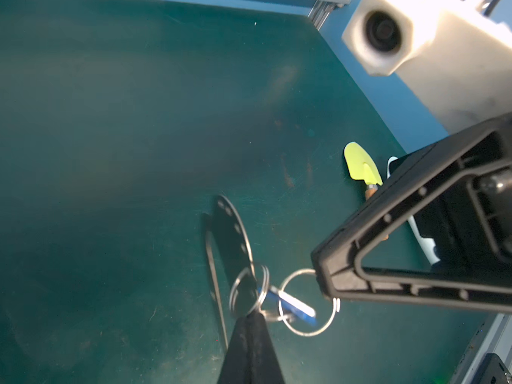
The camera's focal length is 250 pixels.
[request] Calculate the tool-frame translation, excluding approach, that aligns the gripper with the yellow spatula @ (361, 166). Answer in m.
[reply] 0.208 m to the right, 0.100 m down
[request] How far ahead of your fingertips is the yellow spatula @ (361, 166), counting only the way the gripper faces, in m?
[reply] 0.355 m
